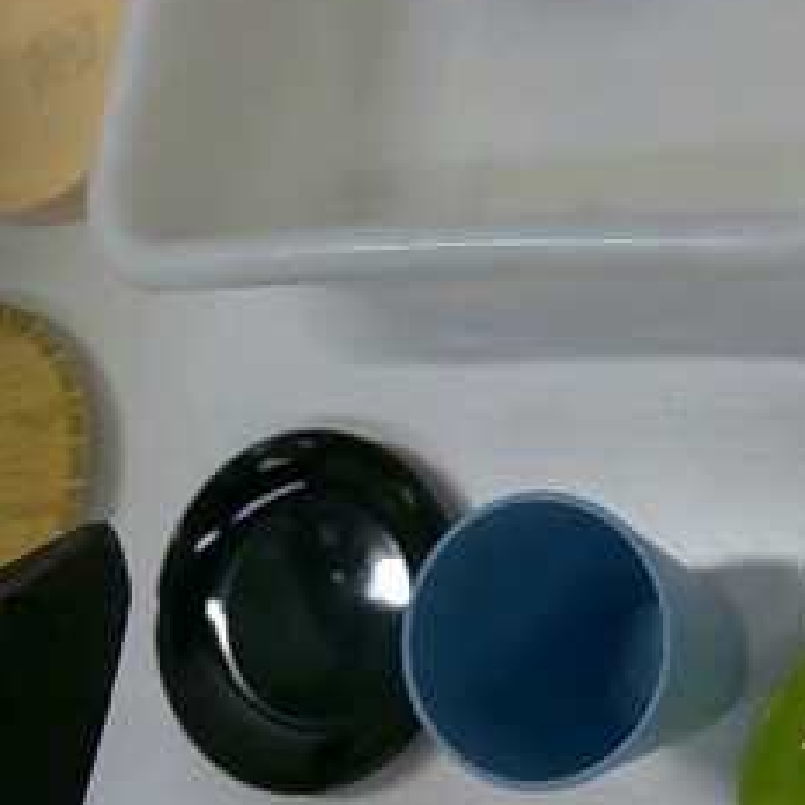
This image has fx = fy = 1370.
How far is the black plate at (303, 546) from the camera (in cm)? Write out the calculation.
True span ≈ 14.9 cm
Edge pixels: (268, 790), (323, 430)
Span in pixels = √((323 - 268)² + (790 - 430)²) = 364 px
Depth = focal length × true span / span in pixels = 1370 × 14.9 / 364 = 56.1 cm
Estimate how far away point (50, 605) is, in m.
0.126
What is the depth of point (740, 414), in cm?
52.2
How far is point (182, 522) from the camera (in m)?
0.599
